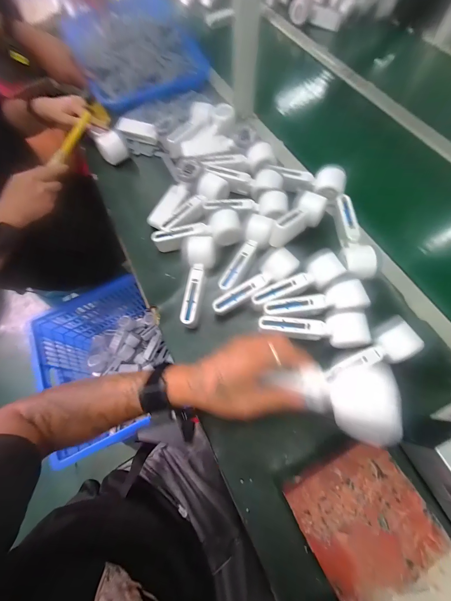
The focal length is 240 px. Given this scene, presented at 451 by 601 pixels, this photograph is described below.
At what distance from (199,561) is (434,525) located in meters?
0.329

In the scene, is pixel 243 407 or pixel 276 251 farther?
pixel 276 251

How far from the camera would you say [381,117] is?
683 mm

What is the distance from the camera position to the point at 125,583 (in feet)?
0.821

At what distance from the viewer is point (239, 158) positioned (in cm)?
52.2

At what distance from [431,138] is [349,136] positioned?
0.218 metres

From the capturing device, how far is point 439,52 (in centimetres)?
74.9

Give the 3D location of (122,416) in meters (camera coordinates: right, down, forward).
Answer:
(-0.126, 0.142, 0.294)

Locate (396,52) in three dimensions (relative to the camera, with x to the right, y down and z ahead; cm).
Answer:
(59.3, -86.0, 83.7)

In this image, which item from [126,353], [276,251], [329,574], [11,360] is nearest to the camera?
[329,574]

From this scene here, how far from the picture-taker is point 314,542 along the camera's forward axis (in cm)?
27.8

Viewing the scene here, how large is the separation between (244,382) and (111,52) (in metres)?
0.899

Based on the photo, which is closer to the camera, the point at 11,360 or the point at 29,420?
the point at 29,420

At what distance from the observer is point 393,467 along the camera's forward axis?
30.4cm

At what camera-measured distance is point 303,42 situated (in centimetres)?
73.1

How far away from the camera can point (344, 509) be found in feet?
0.948

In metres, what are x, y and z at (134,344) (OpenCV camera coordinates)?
(-0.373, 0.181, 0.989)

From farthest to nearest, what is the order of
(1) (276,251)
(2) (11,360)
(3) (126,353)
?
(2) (11,360)
(3) (126,353)
(1) (276,251)

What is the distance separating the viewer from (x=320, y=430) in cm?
34.6

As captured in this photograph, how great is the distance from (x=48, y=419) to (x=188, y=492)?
286 millimetres

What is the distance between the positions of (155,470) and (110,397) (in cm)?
24.1

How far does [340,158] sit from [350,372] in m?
0.812
